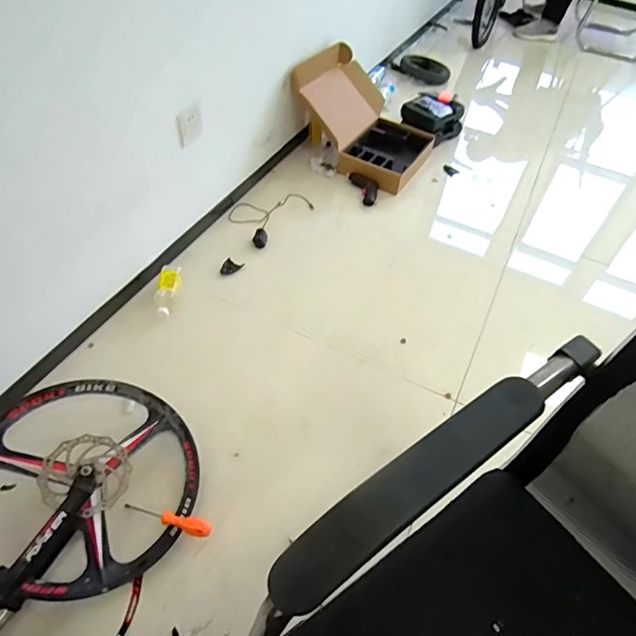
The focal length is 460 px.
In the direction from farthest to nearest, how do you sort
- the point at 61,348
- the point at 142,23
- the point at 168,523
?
the point at 61,348 > the point at 142,23 > the point at 168,523

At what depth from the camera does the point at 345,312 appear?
1.366 meters

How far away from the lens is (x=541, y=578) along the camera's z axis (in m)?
0.485

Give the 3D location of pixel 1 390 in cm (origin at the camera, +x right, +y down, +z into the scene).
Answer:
(-69.2, 16.2, 105.0)

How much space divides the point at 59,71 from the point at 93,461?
0.712 metres

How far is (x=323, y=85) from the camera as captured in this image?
1.763 m

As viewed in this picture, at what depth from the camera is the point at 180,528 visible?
890 mm

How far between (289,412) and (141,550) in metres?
0.416

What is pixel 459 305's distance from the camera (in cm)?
139.6

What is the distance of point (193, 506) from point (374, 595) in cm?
56.5

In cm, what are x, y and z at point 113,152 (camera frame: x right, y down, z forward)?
(-47.0, -38.0, 112.3)

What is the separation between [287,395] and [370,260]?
0.571 metres

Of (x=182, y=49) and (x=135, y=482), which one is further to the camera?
(x=182, y=49)

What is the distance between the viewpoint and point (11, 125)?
843 mm

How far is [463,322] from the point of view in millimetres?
1355

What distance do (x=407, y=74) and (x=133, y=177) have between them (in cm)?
182.1

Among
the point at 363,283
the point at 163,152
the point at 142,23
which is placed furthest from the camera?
the point at 363,283

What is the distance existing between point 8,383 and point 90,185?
47.9 centimetres

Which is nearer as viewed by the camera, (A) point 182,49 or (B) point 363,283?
(A) point 182,49

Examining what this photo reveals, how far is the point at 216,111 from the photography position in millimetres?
1393

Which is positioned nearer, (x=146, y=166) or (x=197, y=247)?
(x=146, y=166)

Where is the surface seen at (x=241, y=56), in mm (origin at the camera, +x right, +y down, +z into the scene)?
(-219, -755, 1407)

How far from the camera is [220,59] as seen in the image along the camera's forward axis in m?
1.325
